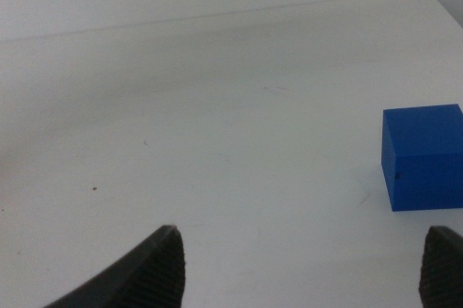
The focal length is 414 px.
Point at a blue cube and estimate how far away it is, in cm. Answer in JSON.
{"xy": [431, 157], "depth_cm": 25.5}
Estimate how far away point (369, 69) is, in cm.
43.7
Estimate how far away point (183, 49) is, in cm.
53.3
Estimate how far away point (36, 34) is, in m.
0.627
